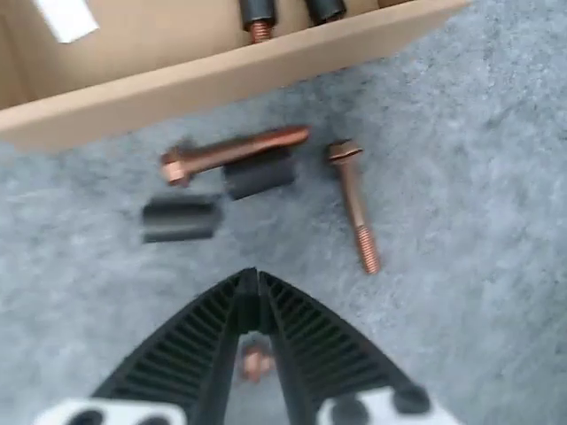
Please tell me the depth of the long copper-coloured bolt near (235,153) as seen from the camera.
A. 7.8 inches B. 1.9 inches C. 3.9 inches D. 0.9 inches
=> A
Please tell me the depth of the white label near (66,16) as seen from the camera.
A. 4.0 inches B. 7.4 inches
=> B
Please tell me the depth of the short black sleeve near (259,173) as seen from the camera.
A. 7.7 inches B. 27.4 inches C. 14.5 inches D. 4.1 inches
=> A
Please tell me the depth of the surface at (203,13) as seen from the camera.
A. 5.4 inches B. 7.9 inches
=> B
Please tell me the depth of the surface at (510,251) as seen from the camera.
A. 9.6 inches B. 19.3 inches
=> A
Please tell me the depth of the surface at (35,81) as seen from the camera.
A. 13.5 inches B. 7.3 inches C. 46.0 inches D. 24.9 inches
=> B
